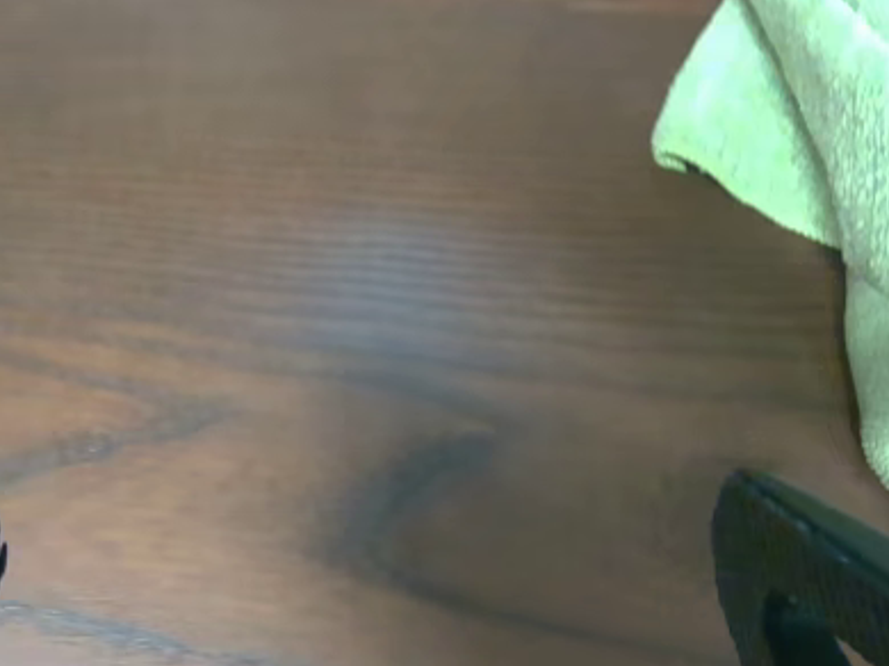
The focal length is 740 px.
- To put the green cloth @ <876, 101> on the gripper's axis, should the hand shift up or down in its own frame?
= up
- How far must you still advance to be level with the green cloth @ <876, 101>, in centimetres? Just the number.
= 12.7
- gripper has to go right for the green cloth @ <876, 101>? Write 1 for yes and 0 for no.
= 1
